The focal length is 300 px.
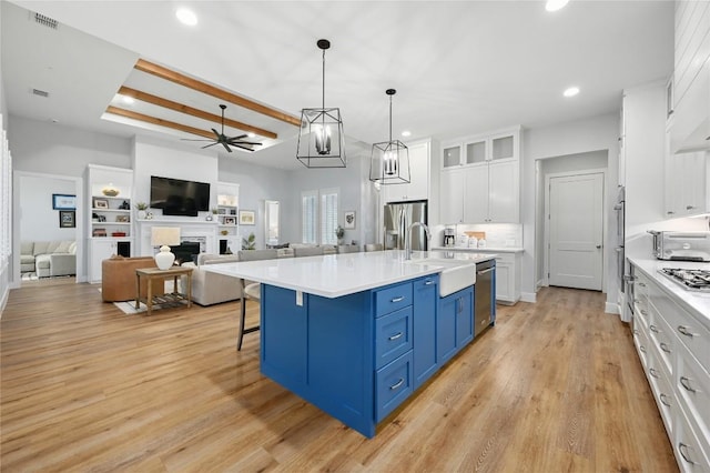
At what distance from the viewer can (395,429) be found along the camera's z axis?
1.76 m

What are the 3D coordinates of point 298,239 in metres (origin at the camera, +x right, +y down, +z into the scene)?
(-1.75, 0.09, 9.53)

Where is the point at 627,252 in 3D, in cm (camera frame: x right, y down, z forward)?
(316, 19, 354)

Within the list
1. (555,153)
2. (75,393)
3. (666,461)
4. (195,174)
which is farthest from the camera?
(195,174)

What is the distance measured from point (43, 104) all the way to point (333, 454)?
707cm

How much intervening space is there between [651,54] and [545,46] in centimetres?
112

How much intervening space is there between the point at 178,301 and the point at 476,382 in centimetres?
439

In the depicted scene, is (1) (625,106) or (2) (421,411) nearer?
(2) (421,411)

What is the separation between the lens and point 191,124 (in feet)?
21.1

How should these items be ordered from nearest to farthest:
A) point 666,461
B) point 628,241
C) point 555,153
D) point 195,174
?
1. point 666,461
2. point 628,241
3. point 555,153
4. point 195,174

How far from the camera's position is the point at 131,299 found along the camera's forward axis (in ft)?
15.7

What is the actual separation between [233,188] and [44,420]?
290 inches

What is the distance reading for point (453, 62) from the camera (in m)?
3.15

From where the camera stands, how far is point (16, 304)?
4418mm

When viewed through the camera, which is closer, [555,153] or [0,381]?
[0,381]

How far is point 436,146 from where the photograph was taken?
577 centimetres

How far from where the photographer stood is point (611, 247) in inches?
172

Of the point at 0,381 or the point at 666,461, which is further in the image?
the point at 0,381

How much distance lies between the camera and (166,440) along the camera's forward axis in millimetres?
1656

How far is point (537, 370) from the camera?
2.52 metres

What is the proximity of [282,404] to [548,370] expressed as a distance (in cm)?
213

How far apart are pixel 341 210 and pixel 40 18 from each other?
6.10 meters

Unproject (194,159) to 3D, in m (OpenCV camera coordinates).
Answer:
(-3.96, -1.90, 7.52)
